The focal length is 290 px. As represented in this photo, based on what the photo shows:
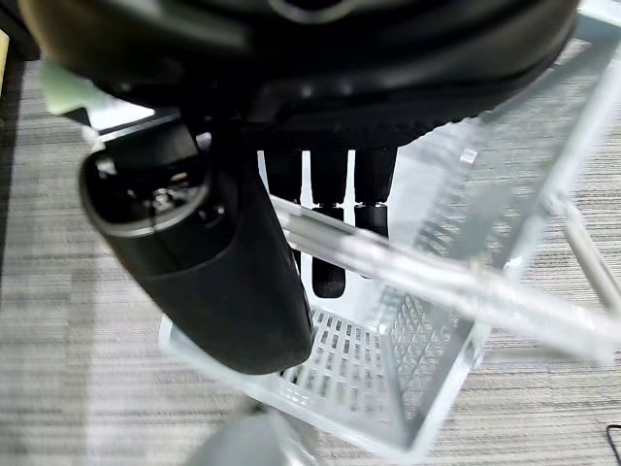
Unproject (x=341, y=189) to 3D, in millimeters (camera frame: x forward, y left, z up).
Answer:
(143, -15, 26)

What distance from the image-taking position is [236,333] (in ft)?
0.26

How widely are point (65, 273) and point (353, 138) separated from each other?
0.78 meters

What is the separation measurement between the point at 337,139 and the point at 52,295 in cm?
79.6

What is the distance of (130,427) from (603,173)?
1119 millimetres

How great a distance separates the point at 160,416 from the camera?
1.905ft

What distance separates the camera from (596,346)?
0.549ft

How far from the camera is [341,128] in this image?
6.9 centimetres

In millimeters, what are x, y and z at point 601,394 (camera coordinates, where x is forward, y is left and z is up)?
(551, -562, -296)

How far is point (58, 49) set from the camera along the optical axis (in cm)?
4.7

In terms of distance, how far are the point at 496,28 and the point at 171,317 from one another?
0.296 ft

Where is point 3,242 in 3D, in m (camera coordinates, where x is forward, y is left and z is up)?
(0.645, 0.686, -0.002)

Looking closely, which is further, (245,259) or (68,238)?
(68,238)

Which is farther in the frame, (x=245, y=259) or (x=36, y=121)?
(x=36, y=121)

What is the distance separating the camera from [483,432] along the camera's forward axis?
0.55m

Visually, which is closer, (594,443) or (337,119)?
(337,119)

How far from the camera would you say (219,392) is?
58.3 cm

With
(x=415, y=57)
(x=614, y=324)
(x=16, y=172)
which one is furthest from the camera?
(x=16, y=172)

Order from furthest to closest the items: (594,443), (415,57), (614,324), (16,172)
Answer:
(16,172) → (594,443) → (614,324) → (415,57)

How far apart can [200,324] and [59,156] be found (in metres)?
0.85

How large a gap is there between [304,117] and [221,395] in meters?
0.64

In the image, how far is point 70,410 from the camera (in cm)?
58.9

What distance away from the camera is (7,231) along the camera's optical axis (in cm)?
65.1
